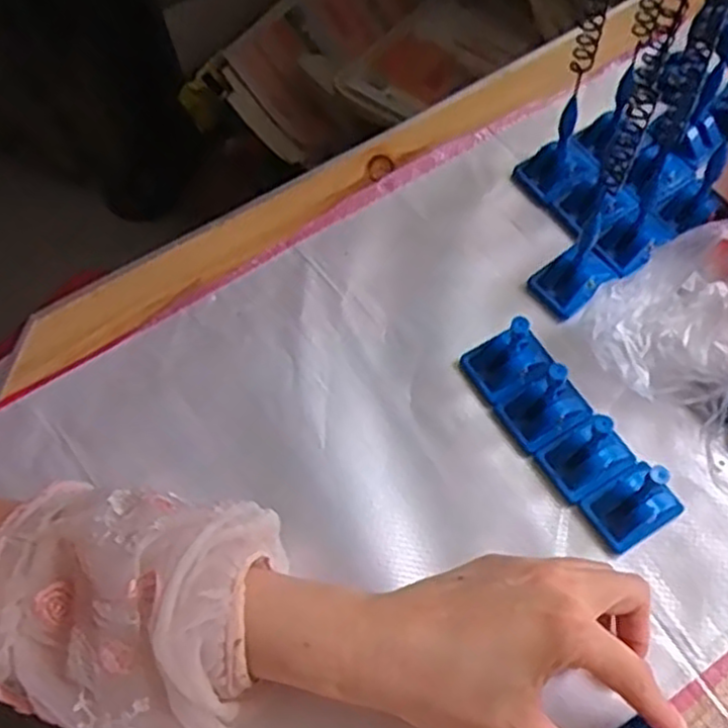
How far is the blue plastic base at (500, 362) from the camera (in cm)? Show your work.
Endpoints: (472, 386), (537, 340)
Real size ≈ 4.2 cm
Size in pixels = √((537 − 472)² + (386 − 340)²) = 80 px
Focal length ≈ 760 px
Depth = focal length × real size ÷ size in pixels = 760 × 4.2 ÷ 80 = 39.9 cm
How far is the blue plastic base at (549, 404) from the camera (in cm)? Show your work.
Endpoints: (508, 433), (574, 386)
Real size ≈ 4.1 cm
Size in pixels = √((574 − 508)² + (433 − 386)²) = 81 px
Depth = focal length × real size ÷ size in pixels = 760 × 4.1 ÷ 81 = 38.5 cm
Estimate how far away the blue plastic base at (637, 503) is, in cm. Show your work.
Endpoints: (591, 525), (668, 473)
Real size ≈ 4.7 cm
Size in pixels = √((668 − 591)² + (525 − 473)²) = 93 px
Depth = focal length × real size ÷ size in pixels = 760 × 4.7 ÷ 93 = 38.4 cm
